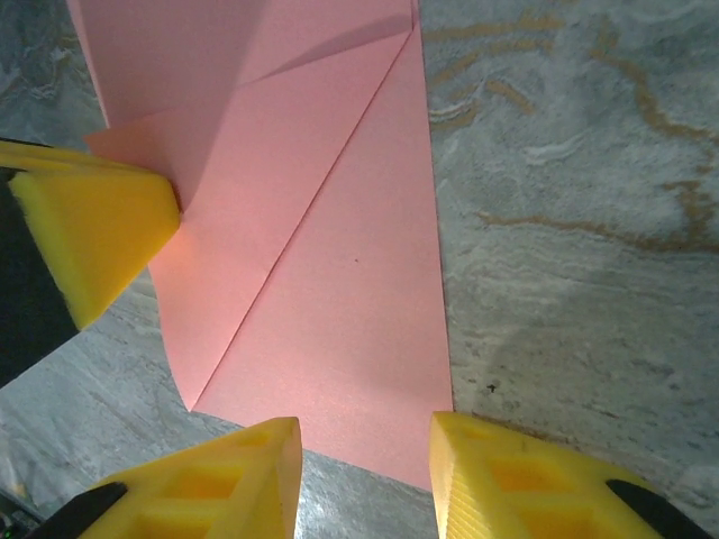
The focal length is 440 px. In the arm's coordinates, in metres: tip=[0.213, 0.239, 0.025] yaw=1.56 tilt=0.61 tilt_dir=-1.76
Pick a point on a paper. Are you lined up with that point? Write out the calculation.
Paper: at (281, 117)
Where the gripper would land if it went straight down: (394, 406)
Offset right in the image ≈ -0.027 m
Offset up in the image ≈ 0.065 m
Image right, in the arm's axes = (cos(yaw), sin(yaw)) = (cos(1.56), sin(1.56)) = (0.011, 1.000)
Image up, in the arm's axes = (-sin(yaw), cos(yaw)) = (-1.000, 0.011)
Move = offset right × image right + offset up × image up = -0.027 × (0.011, 1.000) + 0.065 × (-1.000, 0.011) = (-0.065, -0.026) m
New position = tip + move = (0.213, 0.239) + (-0.065, -0.026) = (0.148, 0.213) m
Distance to move = √((-0.065)² + (-0.026)²) = 0.070 m
Lined up (within 0.02 m)? 0.070 ≥ 0.02, so no
